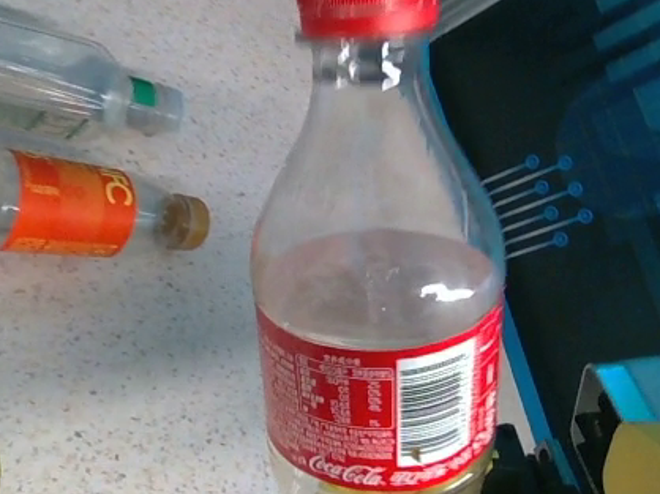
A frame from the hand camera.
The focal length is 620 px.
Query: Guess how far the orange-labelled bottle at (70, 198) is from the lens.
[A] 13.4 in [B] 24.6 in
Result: [A]
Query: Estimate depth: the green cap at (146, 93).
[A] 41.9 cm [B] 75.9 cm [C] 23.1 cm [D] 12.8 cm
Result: [A]
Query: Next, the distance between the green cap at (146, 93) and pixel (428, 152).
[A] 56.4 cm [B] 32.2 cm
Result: [B]
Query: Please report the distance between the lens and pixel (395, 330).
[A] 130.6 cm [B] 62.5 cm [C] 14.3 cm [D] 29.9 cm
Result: [C]
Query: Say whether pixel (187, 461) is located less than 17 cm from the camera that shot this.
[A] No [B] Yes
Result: [A]
